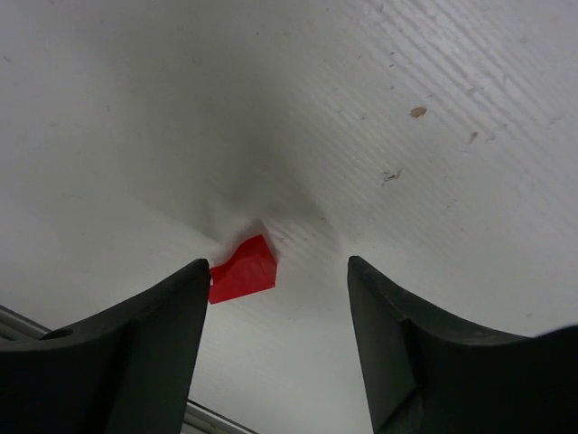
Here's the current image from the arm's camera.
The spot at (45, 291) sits 7 inches from the camera.
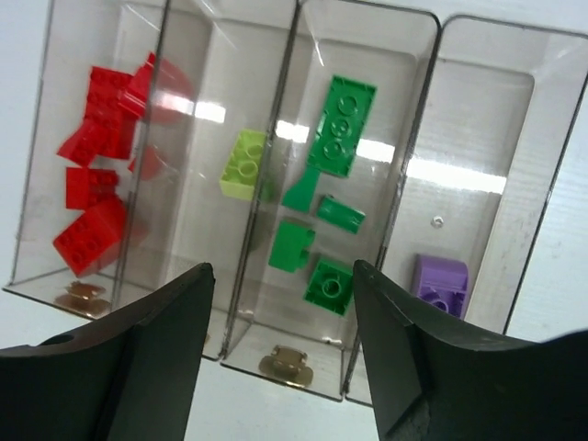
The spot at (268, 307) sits 11 inches from the camera.
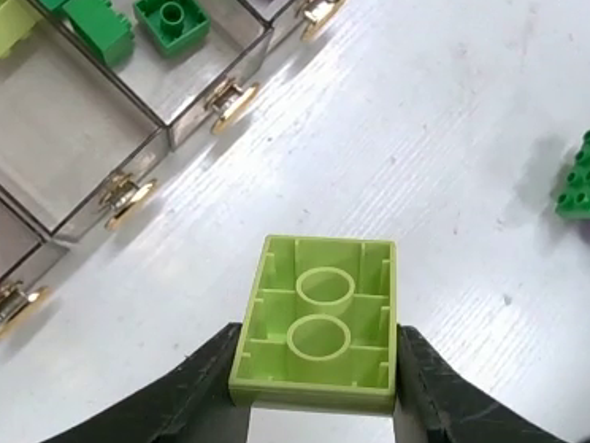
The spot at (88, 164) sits 15 inches from the camera.
